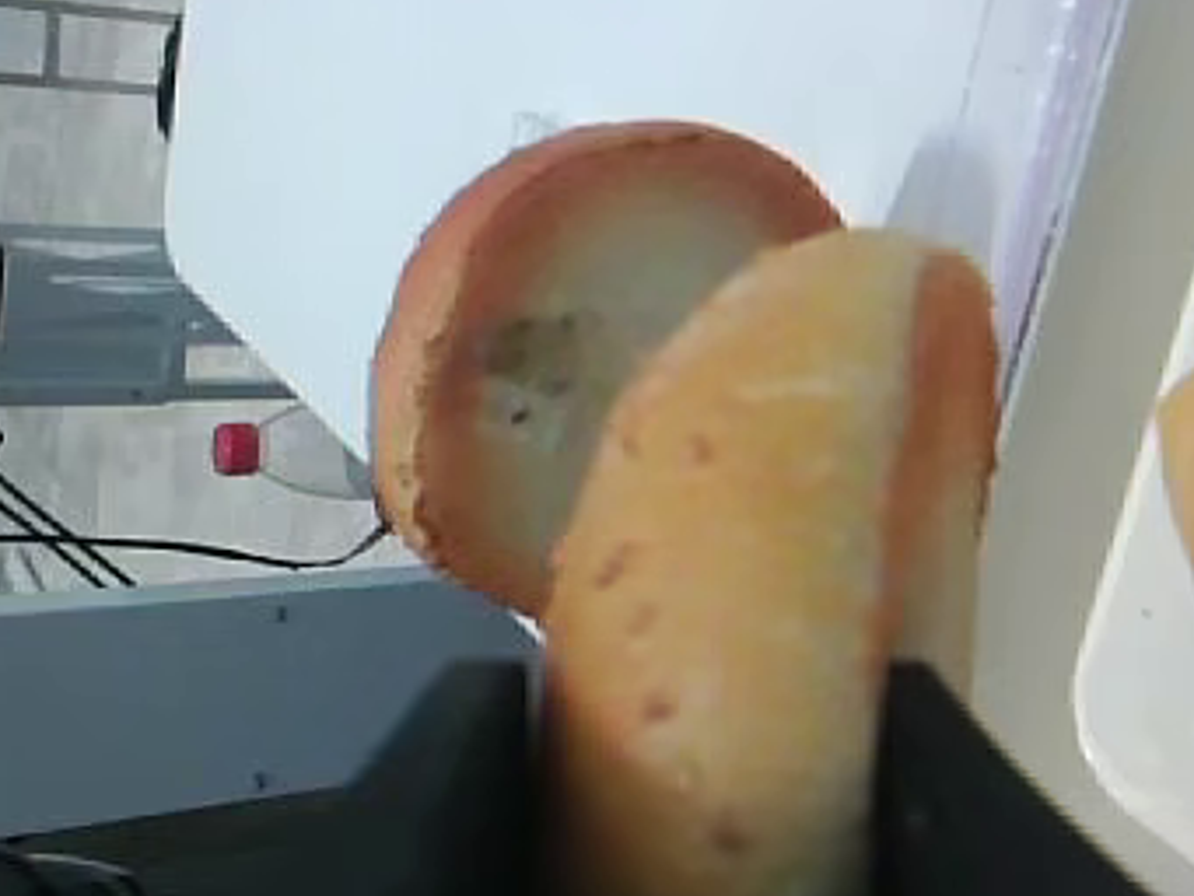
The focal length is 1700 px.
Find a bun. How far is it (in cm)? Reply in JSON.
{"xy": [582, 250], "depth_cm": 28.8}
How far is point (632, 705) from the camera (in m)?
0.10
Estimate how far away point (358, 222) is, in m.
0.53
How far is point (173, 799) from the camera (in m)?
0.97
